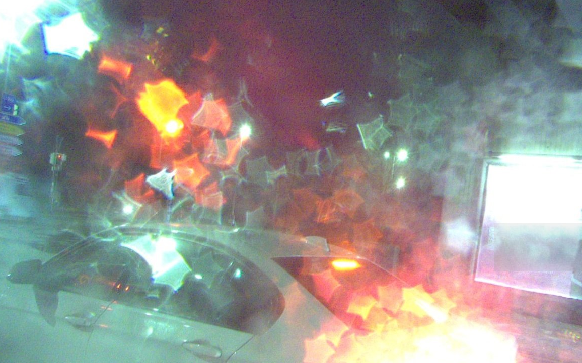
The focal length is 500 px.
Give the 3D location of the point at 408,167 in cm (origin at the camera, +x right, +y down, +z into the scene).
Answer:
(863, -101, 3619)

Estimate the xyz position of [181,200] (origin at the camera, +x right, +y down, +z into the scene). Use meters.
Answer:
(-2.72, 0.47, 12.79)

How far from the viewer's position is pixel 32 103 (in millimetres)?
26660

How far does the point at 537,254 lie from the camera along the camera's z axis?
9716mm

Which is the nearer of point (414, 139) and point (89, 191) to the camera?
point (414, 139)

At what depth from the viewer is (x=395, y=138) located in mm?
35977

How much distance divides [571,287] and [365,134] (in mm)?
28105

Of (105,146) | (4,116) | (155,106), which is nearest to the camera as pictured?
(4,116)

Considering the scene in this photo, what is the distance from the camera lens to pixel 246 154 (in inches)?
3037

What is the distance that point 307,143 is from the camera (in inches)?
1212

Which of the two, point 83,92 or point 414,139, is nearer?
point 414,139

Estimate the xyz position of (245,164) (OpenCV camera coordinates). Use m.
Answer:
(-6.61, -2.41, 76.39)

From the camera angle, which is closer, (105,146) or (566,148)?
(566,148)

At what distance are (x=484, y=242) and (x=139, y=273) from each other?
832cm

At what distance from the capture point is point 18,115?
26.7 meters

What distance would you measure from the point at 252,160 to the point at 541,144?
68.0 m

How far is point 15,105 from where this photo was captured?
26569mm

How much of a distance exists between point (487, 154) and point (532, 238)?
192 cm

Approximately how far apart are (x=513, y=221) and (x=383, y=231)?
5.66 meters

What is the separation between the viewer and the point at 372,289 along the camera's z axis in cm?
308

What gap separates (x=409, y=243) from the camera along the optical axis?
46.3ft

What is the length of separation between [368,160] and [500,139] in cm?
2692

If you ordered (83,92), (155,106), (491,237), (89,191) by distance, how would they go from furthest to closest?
(155,106)
(83,92)
(89,191)
(491,237)
